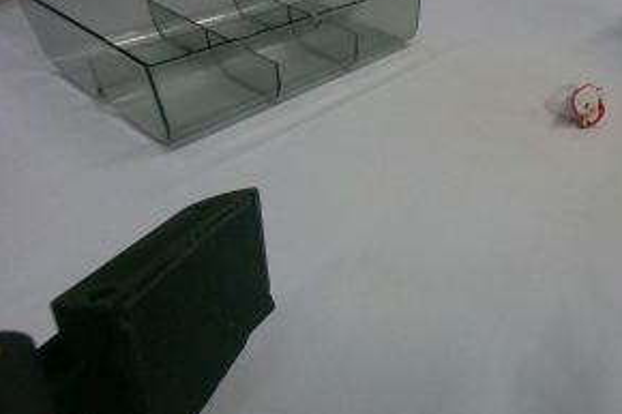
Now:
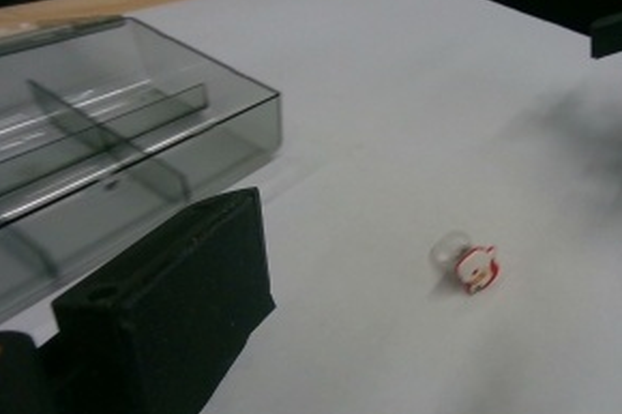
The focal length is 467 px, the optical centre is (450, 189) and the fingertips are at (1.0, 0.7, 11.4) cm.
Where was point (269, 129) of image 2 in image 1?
[409, 16]
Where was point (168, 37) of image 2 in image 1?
out of view
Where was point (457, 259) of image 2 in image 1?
[573, 92]
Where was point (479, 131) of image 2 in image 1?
[573, 37]
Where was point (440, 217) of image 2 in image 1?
[549, 85]
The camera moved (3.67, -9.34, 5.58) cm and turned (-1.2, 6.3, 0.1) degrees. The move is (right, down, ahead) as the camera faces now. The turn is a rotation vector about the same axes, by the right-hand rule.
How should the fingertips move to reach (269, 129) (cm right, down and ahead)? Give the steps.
Same point in image 1: (409, 16)
Lens distortion: small
With the camera's turn undone = (409, 16) rotated by (1.2, -6.3, -0.1) degrees = (356, 2)
Disparity in y = 2 - 129 = -127 px
Pixels from centre = 2 - 189 = -187 px
Depth = (focal length · move down - pixels from centre · move ahead) / disparity = (467 · (-9.34) - (-187) · 5.58) / (-127) = (-4361.78 - (-1043.46)) / (-127) = -3318.32 / (-127) = 26.1 cm
Right of the camera = (x - centre x) · depth / focal length = (269 - 450) · 26.1 / 467 = -10.1 cm
Down from the camera = (y - centre y) · depth / focal length = (129 - 189) · 26.1 / 467 = -3.4 cm
Offset = (right, down, depth) - fingertips = (-10.1, -3.4, 26.1) - (1.0, 0.7, 11.4) = (-11.1, -4.1, 14.7) cm
Between the fingers? no
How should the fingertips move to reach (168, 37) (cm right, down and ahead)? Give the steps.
Same point in image 1: out of view, so can't triangulate
Estimated depth ≈ 26.7 cm
Right of the camera ≈ -16.3 cm
Down from the camera ≈ -8.8 cm
Offset = (right, down, depth) - fingertips = (-16.3, -8.8, 26.7) - (1.0, 0.7, 11.4) = (-17.3, -9.5, 15.3) cm
Between the fingers? no
